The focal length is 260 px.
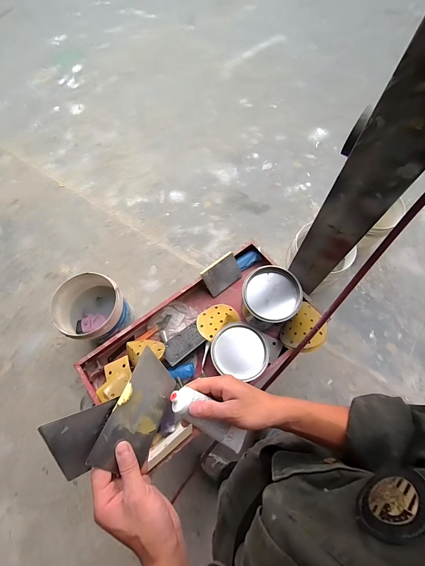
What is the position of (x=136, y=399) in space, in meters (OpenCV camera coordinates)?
(-0.099, 0.152, 0.336)

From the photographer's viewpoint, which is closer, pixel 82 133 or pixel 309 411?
pixel 309 411

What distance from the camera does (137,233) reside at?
1707 millimetres

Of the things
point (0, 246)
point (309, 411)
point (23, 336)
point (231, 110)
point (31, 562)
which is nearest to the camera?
point (309, 411)

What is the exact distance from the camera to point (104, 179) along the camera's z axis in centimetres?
186.9

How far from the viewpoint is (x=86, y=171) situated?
188.6 centimetres

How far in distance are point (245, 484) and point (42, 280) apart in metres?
1.637

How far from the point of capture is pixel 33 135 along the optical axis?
198.5cm

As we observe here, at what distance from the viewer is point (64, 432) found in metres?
0.285

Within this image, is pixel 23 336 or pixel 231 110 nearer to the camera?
pixel 23 336

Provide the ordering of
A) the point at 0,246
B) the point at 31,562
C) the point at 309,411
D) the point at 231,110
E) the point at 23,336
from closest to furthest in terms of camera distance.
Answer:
the point at 309,411
the point at 31,562
the point at 23,336
the point at 0,246
the point at 231,110

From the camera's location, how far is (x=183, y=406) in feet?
1.092

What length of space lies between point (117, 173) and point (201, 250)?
87.3 centimetres

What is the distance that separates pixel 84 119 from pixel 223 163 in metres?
1.172

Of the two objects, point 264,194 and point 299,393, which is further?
point 264,194

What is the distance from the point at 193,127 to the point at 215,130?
18.0cm

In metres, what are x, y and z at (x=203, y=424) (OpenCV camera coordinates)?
(-0.013, 0.197, 0.360)

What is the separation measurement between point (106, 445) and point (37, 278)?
1.620 metres

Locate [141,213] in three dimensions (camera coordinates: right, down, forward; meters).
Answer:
(-0.476, -0.466, 1.747)

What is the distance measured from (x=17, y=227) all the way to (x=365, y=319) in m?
2.240

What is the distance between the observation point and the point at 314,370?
1.361 m

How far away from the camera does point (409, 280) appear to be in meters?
1.493

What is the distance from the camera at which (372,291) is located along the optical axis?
1482mm
